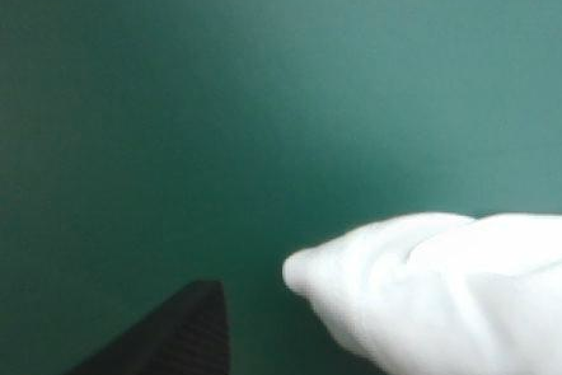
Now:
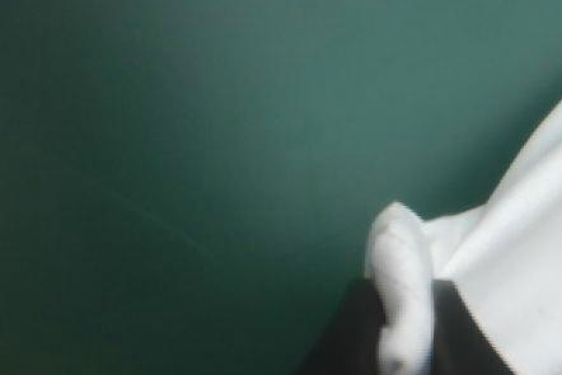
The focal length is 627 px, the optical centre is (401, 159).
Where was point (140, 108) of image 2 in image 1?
[138, 147]
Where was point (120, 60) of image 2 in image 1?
[97, 63]
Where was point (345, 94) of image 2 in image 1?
[493, 103]
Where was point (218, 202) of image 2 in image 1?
[281, 308]
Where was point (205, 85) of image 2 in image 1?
[246, 100]
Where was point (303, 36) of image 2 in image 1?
out of view
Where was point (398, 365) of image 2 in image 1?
moved
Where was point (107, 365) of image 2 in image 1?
out of view
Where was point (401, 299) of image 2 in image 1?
moved
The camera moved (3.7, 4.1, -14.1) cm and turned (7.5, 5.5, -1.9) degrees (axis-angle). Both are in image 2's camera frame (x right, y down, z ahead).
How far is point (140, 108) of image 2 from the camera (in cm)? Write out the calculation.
Match in image 1: (138, 147)
Lens distortion: small
Corrected for the turn = (138, 147) rotated by (-7.5, -5.5, 1.9) degrees = (61, 221)
Shift in y = 221 - 108 = 113 px
Pixels from centre = 221 - 159 = 62 px
Depth = (focal length × move down - pixels from centre × move ahead) / shift = (627 × 4.1 - 62 × (-14.1)) / 113 = (2570.7 - (-874.2)) / 113 = 3444.9 / 113 = 30.5 cm
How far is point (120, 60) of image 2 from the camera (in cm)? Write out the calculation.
Match in image 1: (97, 63)
Lens distortion: small
Corrected for the turn = (97, 63) rotated by (-7.5, -5.5, 1.9) degrees = (26, 132)
Shift in x = 26 - 120 = -94 px
Pixels from centre = 26 - 401 = -375 px
Depth = (focal length × move right - pixels from centre × move ahead) / shift = (627 × 3.7 - (-375) × (-14.1)) / (-94) = (2319.9 - 5287.5) / (-94) = -2967.6 / (-94) = 31.6 cm
